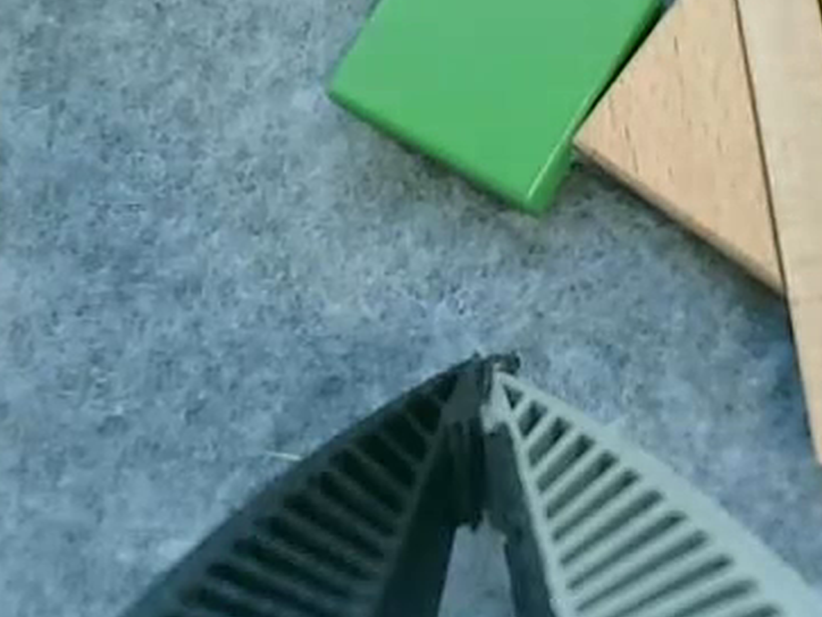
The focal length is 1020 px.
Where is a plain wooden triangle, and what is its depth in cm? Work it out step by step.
Pixel: (691, 123)
Opposite edges: (575, 145), (752, 115)
Span in pixels = sqrt((752 - 575)^2 + (145 - 115)^2) = 180 px
Real span ≈ 2.4 cm
Depth = focal length * real span / span in pixels = 1020 * 2.4 / 180 = 13.6 cm
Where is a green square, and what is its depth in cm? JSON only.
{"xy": [493, 51], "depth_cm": 14.5}
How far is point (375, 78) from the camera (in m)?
0.15
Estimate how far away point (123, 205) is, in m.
0.17
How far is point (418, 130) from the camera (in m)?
0.15
